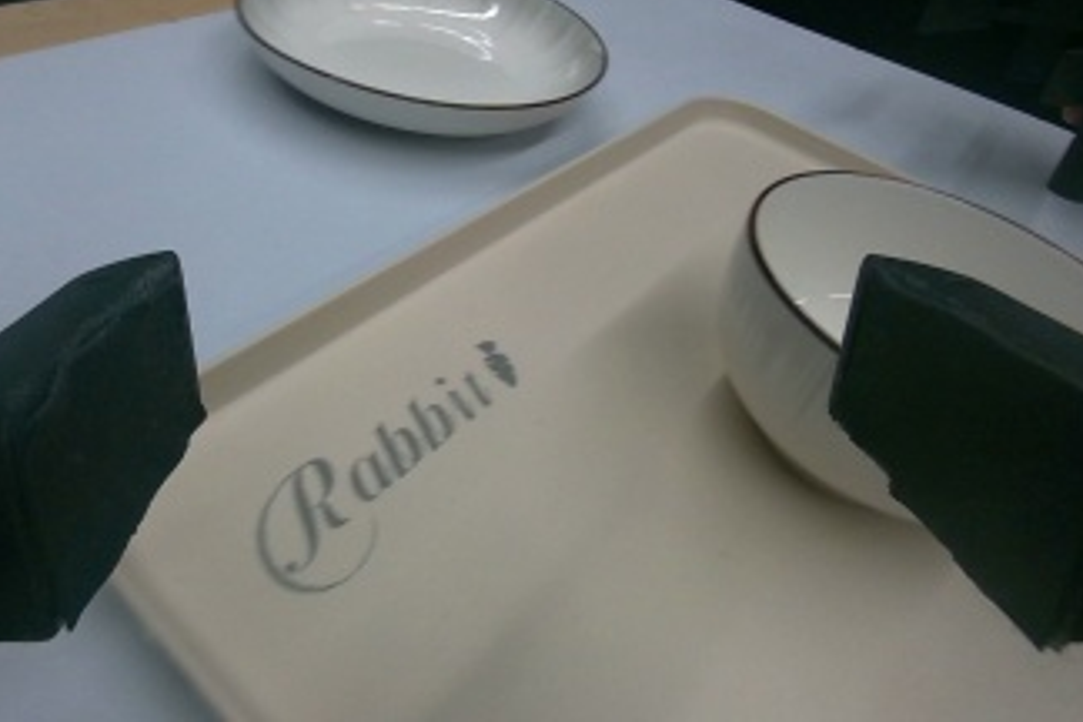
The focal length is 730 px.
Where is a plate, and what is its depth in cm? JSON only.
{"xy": [422, 35], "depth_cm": 40.8}
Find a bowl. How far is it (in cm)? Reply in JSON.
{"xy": [827, 255], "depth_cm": 23.1}
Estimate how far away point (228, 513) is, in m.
0.180
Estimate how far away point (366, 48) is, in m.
0.384
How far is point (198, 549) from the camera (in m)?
0.172
